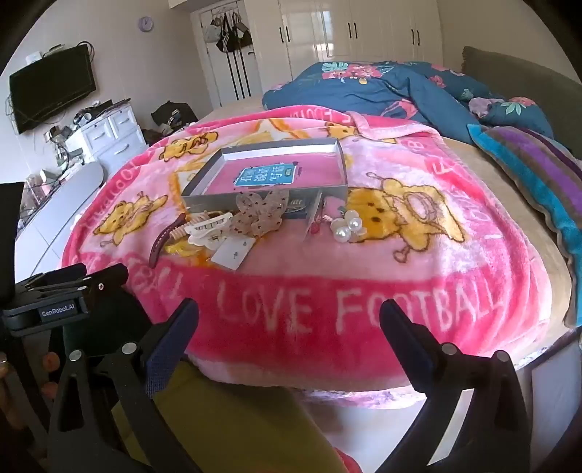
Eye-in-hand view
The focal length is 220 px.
* **camera-to-grey box at (269,171) distance (cm):** 46.4
* **camera-to-surface at (123,124) distance (cm):** 114.3
* **camera-to-surface at (218,250) distance (cm):** 29.8
* **camera-to-surface at (424,171) distance (cm):** 39.9
